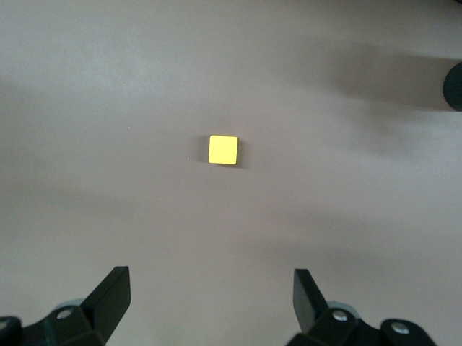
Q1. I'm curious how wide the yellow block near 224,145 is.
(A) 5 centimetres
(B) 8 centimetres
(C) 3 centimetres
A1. A

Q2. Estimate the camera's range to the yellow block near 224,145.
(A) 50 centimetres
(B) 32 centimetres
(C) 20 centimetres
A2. A

